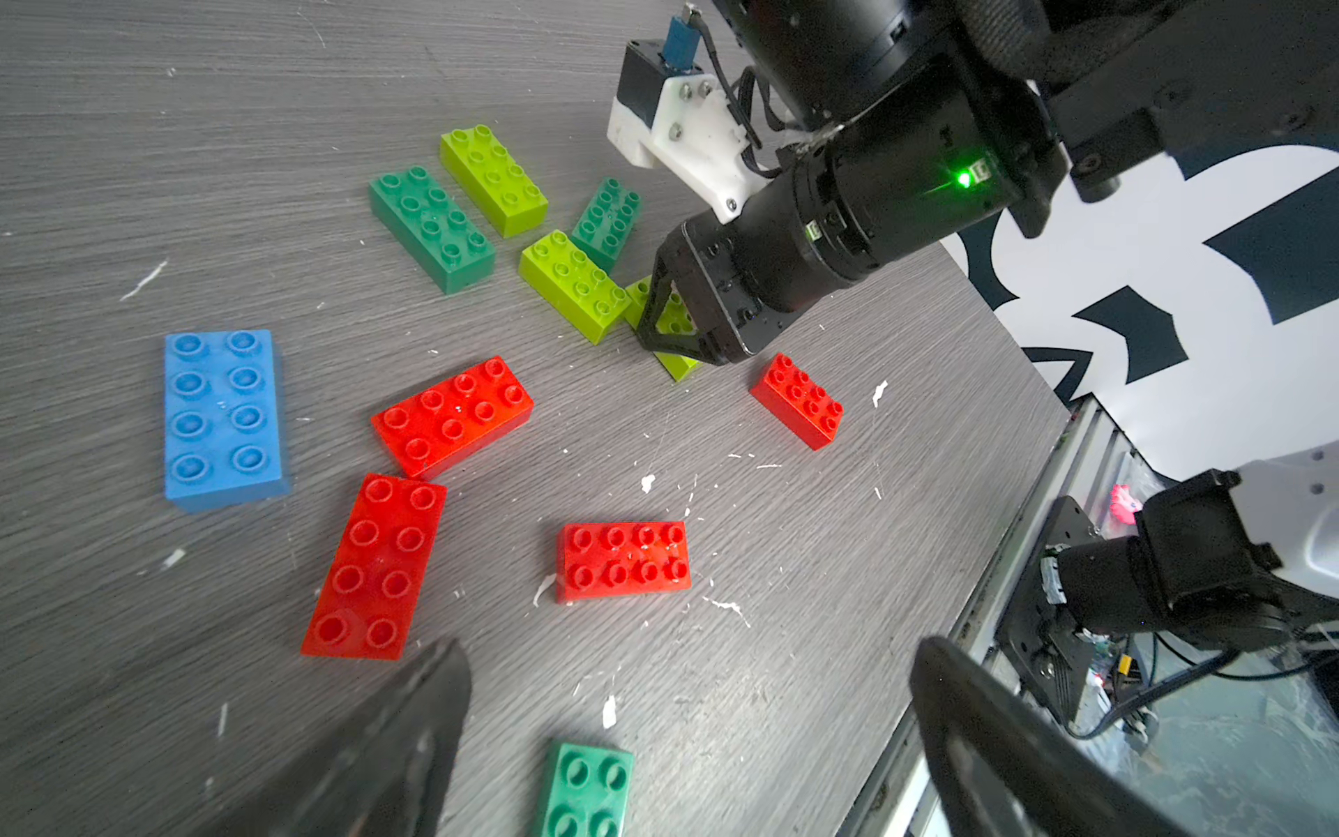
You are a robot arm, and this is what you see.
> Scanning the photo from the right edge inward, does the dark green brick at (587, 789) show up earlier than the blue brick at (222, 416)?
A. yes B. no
A
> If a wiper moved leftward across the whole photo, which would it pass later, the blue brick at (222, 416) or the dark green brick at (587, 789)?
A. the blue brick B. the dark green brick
A
